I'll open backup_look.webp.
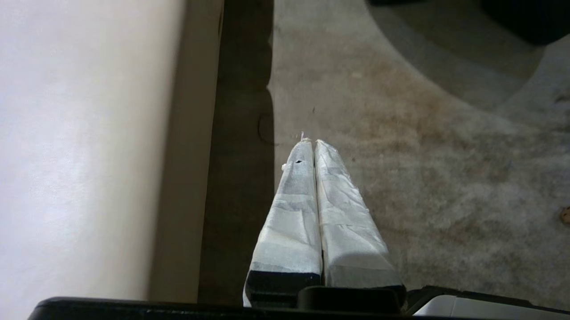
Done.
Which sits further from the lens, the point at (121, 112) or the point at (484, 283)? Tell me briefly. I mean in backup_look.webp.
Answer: Probably the point at (484, 283).
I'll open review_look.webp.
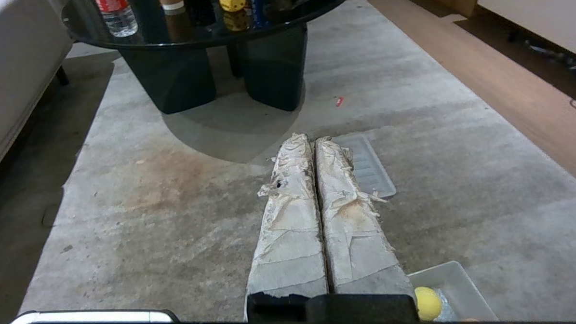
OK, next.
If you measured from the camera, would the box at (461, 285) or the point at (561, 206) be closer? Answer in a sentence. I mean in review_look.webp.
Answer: The box at (461, 285) is the nearer one.
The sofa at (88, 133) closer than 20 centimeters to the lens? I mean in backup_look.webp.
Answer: No
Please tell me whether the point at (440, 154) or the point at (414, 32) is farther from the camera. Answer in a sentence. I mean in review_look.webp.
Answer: It's the point at (414, 32).
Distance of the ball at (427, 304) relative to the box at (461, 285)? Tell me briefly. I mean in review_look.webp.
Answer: 12.1 centimeters
